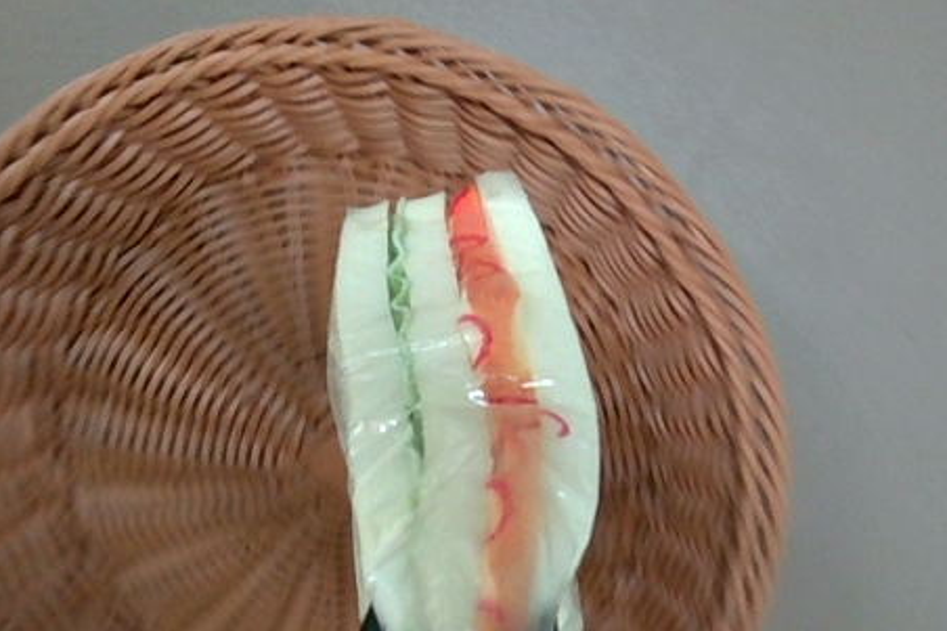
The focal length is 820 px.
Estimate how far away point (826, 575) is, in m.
0.324
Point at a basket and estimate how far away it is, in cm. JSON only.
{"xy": [107, 416], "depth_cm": 29.8}
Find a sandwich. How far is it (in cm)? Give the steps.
Pixel: (466, 439)
Edge pixels: (352, 519), (599, 489)
Size in pixels = sqrt((599 - 352)**2 + (519 - 489)**2) = 249 px
True size ~ 4.5 cm
Depth = focal length * true size / size in pixels = 820 * 4.5 / 249 = 14.8 cm
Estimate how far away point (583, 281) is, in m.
0.290
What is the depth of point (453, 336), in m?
0.163
